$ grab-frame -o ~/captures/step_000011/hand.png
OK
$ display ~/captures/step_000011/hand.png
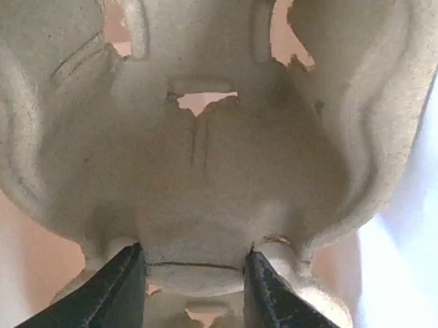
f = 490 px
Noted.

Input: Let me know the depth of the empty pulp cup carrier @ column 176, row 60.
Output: 14.5 cm
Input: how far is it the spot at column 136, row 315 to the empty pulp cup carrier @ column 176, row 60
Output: 7.3 cm
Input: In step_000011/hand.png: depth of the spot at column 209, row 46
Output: 14.3 cm
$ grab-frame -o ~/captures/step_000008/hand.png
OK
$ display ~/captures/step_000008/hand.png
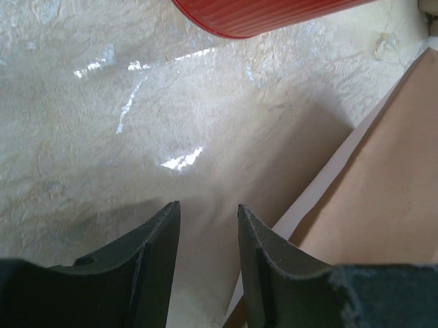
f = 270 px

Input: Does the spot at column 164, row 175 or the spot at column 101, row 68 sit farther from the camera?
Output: the spot at column 164, row 175
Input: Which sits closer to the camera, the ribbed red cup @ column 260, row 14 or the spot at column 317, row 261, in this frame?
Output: the spot at column 317, row 261
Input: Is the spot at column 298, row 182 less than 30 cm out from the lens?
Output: yes
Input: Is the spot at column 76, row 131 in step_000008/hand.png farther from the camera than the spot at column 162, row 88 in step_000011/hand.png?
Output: no
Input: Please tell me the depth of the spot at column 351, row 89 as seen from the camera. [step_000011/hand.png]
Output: 12.0 cm
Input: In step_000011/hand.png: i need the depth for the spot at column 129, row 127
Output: 14.8 cm
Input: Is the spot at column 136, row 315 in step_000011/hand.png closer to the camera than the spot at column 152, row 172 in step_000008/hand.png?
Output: yes
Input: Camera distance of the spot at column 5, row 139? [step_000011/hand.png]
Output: 12.2 cm
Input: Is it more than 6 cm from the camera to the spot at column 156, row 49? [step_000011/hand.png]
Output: yes
